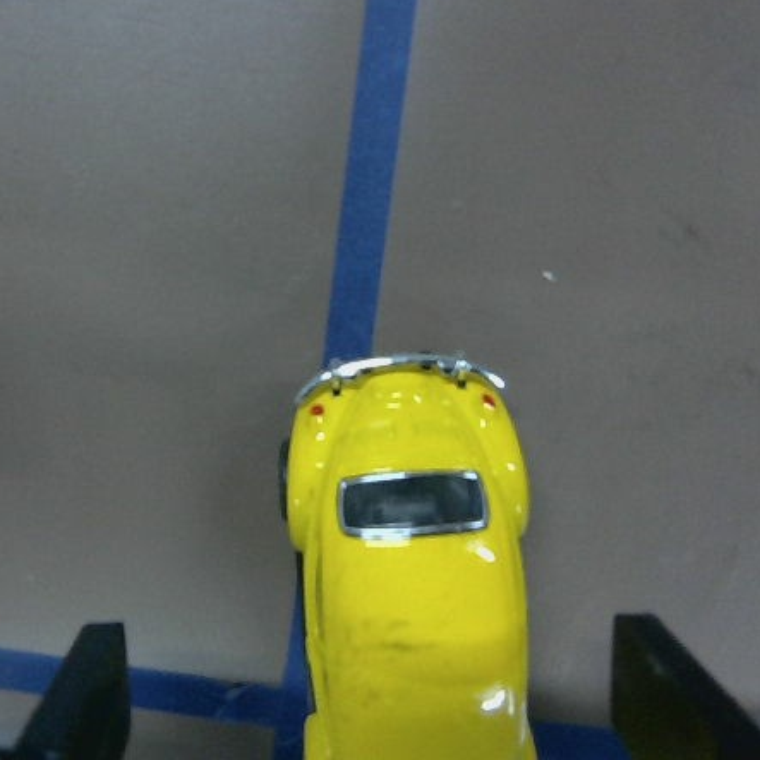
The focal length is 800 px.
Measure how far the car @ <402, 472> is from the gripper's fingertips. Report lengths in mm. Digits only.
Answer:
40
